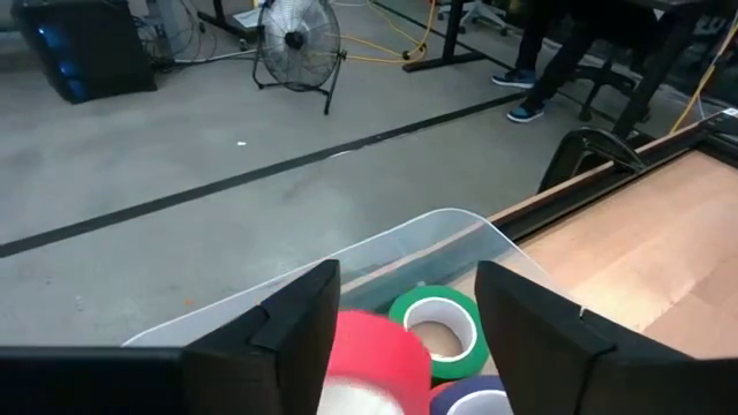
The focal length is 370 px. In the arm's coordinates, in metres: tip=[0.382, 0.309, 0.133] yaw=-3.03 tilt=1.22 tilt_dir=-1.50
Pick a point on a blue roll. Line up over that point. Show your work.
Blue roll: pixel (475, 397)
Going straight down, the gripper lands at: (376, 404)
Gap right in the image: about 0.047 m
Gap up in the image: about 0.006 m
Image right, in the arm's axes = (cos(yaw), sin(yaw)) = (cos(-3.03), sin(-3.03)) = (-0.994, -0.111)
Image up, in the arm's axes = (-sin(yaw), cos(yaw)) = (0.111, -0.994)
Move = gap right * image right + gap up * image up = 0.047 * (-0.994, -0.111) + 0.006 * (0.111, -0.994) = (-0.046, -0.011) m
New position = tip + move = (0.382, 0.309) + (-0.046, -0.011) = (0.336, 0.298) m
Length of the move = sqrt((-0.046)^2 + (-0.011)^2) = 0.047 m
Lined up already (within 0.02 m)? 0.047 >= 0.02, so no
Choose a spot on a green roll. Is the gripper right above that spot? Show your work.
Green roll: pixel (431, 303)
Going straight down, the gripper lands at: (376, 404)
Gap right in the image: about 0.037 m
Gap up in the image: about 0.069 m
Image right, in the arm's axes = (cos(yaw), sin(yaw)) = (cos(-3.03), sin(-3.03)) = (-0.994, -0.111)
Image up, in the arm's axes = (-sin(yaw), cos(yaw)) = (0.111, -0.994)
Move = gap right * image right + gap up * image up = 0.037 * (-0.994, -0.111) + 0.069 * (0.111, -0.994) = (-0.029, -0.073) m
New position = tip + move = (0.382, 0.309) + (-0.029, -0.073) = (0.353, 0.236) m
Length of the move = sqrt((-0.029)^2 + (-0.073)^2) = 0.079 m
Lined up (within 0.02 m)? 0.079 >= 0.02, so no
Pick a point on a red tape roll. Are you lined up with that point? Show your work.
Red tape roll: pixel (381, 357)
Going straight down, the gripper lands at: (376, 404)
Gap right in the image: about 0.001 m
Gap up in the image: about 0.015 m
Image right, in the arm's axes = (cos(yaw), sin(yaw)) = (cos(-3.03), sin(-3.03)) = (-0.994, -0.111)
Image up, in the arm's axes = (-sin(yaw), cos(yaw)) = (0.111, -0.994)
Move = gap right * image right + gap up * image up = 0.001 * (-0.994, -0.111) + 0.015 * (0.111, -0.994) = (0.001, -0.015) m
New position = tip + move = (0.382, 0.309) + (0.001, -0.015) = (0.383, 0.294) m
Length of the move = sqrt(0.001^2 + (-0.015)^2) = 0.015 m
Lined up (within 0.02 m)? 0.015 < 0.02, so yes
